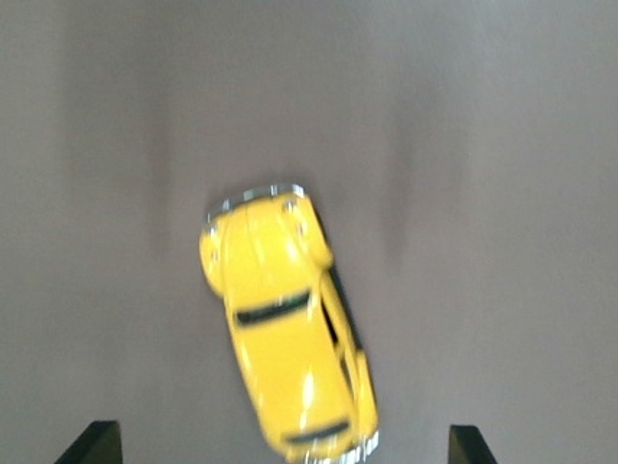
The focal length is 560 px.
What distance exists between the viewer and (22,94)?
0.742 ft

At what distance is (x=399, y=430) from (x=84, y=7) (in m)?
0.213

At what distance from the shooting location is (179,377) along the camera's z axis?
0.238 m

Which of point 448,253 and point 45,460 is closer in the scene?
point 448,253

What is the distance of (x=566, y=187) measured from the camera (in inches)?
8.53

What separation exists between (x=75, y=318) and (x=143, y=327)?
0.095 feet

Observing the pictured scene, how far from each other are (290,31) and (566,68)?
0.107 metres

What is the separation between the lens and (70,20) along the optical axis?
0.221m

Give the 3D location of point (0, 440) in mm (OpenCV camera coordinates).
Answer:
(-135, 91, 246)

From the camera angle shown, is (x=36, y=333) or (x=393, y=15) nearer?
(x=393, y=15)

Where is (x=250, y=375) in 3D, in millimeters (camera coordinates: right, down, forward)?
(-21, 52, 203)

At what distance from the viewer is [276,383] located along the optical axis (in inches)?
7.90

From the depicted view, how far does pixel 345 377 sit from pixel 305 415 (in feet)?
0.065

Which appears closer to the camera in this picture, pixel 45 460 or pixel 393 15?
pixel 393 15

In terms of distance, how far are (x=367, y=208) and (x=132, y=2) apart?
4.81 inches

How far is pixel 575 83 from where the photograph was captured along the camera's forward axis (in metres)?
0.211

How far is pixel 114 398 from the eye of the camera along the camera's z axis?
24.1cm

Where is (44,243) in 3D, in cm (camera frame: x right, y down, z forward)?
(-10.9, 0.5, 23.4)

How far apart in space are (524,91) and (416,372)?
12.0cm

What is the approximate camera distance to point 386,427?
0.235 meters

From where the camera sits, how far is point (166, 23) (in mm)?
219
